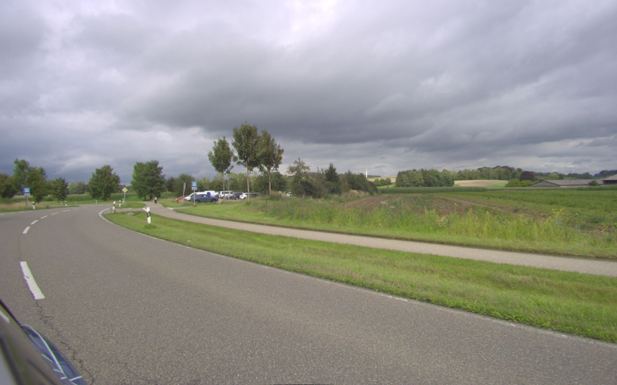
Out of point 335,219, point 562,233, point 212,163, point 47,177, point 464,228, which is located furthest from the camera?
point 47,177

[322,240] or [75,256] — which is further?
[322,240]

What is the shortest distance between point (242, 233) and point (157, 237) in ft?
10.8

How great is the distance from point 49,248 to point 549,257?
1399 cm

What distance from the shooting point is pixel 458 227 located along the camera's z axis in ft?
38.7

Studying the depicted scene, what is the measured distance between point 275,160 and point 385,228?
76.7 feet

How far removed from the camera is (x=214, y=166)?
33.8 m

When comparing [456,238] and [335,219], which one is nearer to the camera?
[456,238]

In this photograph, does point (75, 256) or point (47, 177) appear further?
point (47, 177)

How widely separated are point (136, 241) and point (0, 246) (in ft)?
12.8

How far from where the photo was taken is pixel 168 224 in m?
19.1

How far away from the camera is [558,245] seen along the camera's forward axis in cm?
917

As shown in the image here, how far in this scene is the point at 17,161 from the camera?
163 ft

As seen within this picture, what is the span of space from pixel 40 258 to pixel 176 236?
4424 mm

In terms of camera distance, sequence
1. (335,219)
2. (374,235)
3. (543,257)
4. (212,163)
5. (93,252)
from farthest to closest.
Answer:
(212,163) → (335,219) → (374,235) → (93,252) → (543,257)

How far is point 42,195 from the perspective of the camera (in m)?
62.1

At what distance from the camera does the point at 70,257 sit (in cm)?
832

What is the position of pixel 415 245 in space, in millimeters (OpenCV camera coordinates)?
(3593, 1697, 10339)

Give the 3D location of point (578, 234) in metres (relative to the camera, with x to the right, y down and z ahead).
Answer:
(8.08, 1.24, 9.44)

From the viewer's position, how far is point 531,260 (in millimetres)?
7744

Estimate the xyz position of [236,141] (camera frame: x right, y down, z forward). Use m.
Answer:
(-5.70, -4.15, 27.43)

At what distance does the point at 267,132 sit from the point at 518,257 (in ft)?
97.8

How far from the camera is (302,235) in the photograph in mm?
13098
